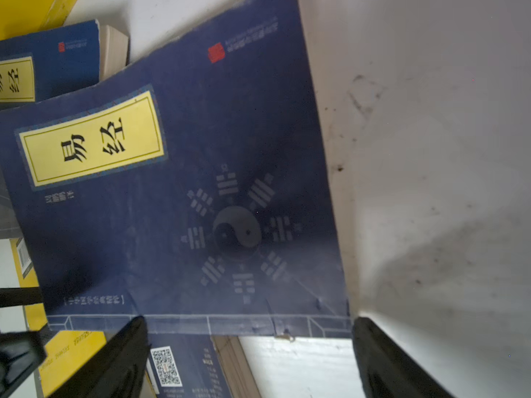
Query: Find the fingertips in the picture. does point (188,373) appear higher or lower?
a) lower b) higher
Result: a)
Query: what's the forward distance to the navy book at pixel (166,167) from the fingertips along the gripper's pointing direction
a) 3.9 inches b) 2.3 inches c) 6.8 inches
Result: b)
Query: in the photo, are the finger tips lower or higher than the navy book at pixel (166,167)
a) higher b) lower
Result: b)
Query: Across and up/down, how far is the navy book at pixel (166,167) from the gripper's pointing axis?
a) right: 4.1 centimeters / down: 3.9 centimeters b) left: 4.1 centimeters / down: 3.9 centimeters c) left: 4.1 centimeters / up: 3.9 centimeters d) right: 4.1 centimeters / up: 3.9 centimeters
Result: c)
